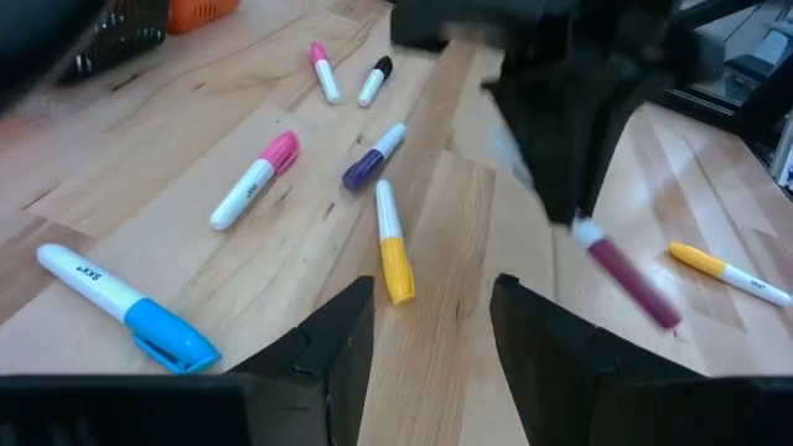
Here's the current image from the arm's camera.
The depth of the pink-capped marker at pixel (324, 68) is three hundred twenty-four millimetres.
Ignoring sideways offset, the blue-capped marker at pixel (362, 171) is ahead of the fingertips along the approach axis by one hundred forty-five millimetres.
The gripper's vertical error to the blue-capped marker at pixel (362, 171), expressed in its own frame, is three millimetres up.
